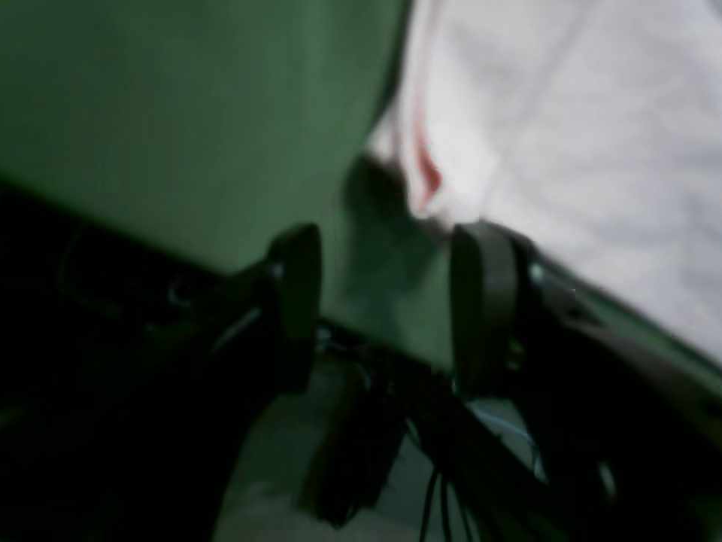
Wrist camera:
**Question:** Which sits in front relative to the camera, the spot at pixel column 541, row 120 or the spot at pixel column 287, row 519?
**Answer:** the spot at pixel column 541, row 120

**Question:** Which sits in front relative to the camera, the spot at pixel column 702, row 400 or the spot at pixel column 395, row 209?
**Answer:** the spot at pixel column 702, row 400

**Question:** The spot at pixel column 367, row 93 is less than 60 mm from camera, true? Write 1 for yes and 0 for no.
**Answer:** 0

**Question:** From the viewpoint of this shot, is the spot at pixel column 91, row 75 under 70 mm away? Write 1 for yes and 0 for no.
**Answer:** 0

